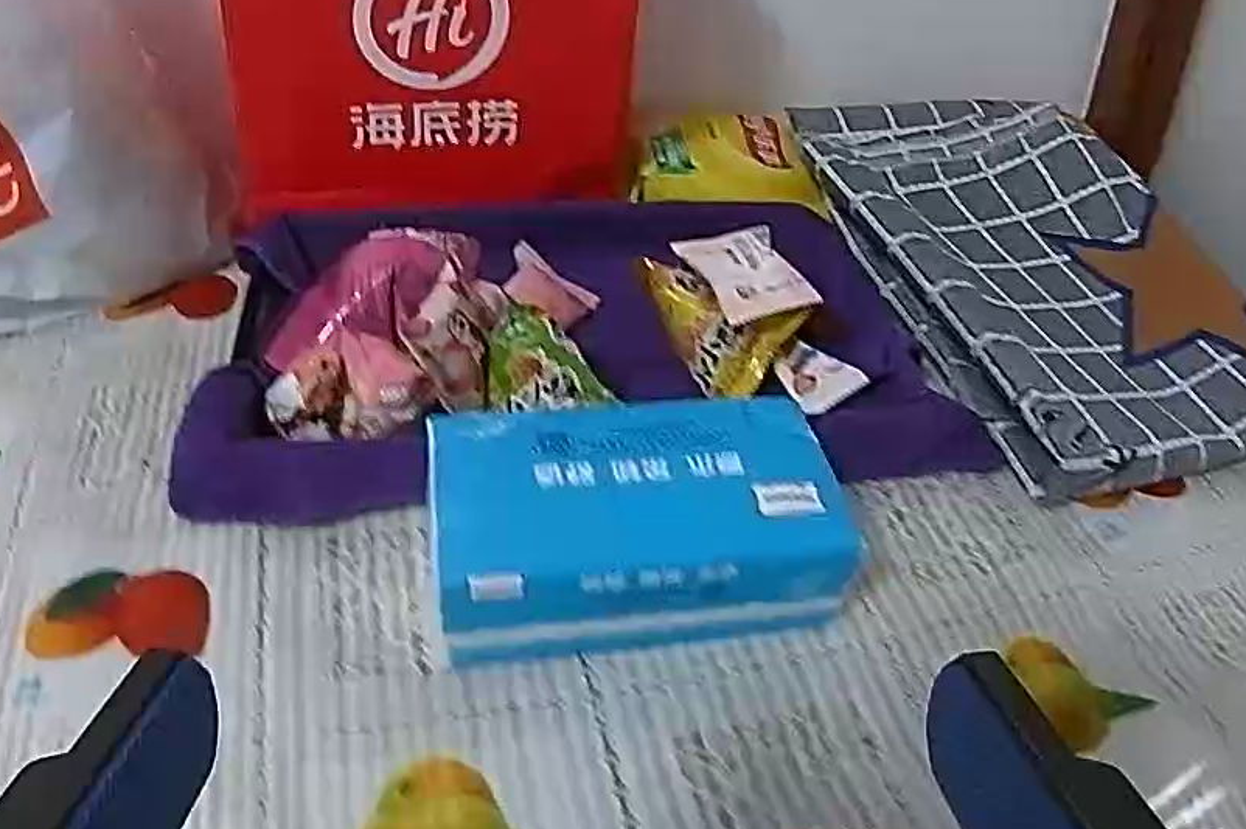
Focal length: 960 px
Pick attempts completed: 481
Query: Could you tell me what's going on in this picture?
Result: A gripper's two dark fingers reach toward a table where a blue pack sits in front of a purple tray of wrapped snacks, with bags and a folded checked cloth around it.
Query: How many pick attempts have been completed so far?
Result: 481 pick attempts
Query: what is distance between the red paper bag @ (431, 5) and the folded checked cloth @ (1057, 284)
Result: ~415mm
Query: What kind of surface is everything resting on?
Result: Everything rests on a pale, striped table covering printed with fruit.
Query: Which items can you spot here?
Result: There is a blue pack, a purple tray, colourful snack packets, a red bag, a whitish plastic bag, a yellow package and a grey checked cloth.
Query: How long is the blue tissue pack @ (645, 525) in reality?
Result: ~157mm
